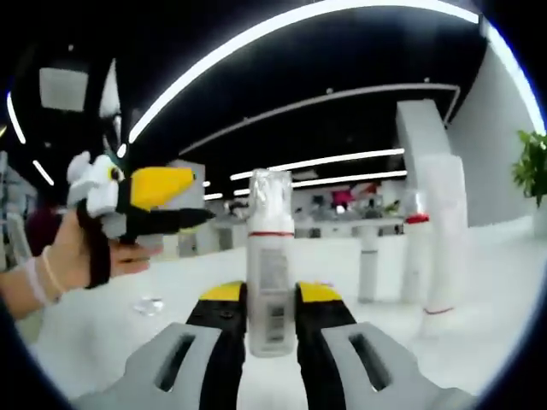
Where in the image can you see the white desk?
(479,342)

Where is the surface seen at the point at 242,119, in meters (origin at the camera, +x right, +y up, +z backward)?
(-0.542, 1.558, -3.057)

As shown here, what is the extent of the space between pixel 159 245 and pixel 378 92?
10.186ft

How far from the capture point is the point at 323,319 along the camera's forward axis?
0.068 meters

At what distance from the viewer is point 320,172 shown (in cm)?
483.1

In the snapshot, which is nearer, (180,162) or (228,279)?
(228,279)

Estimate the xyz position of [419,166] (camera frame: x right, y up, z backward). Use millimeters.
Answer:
(2034, 508, -1857)

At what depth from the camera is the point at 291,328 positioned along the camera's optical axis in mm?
88

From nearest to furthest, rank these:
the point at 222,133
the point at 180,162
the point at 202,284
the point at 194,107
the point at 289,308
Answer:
the point at 289,308, the point at 202,284, the point at 194,107, the point at 222,133, the point at 180,162

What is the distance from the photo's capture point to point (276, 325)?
87mm

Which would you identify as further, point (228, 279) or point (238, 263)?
point (238, 263)

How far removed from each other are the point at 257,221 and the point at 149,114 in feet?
10.320

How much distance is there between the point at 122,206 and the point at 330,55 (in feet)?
8.317

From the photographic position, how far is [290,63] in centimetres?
184.6

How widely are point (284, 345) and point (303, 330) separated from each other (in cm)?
4.0

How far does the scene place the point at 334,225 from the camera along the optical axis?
225.7 cm

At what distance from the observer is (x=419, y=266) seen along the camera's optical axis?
176 mm

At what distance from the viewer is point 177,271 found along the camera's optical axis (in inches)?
16.47

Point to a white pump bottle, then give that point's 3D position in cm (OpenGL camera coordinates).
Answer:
(271,256), at (0.0, -2.8, -9.5)
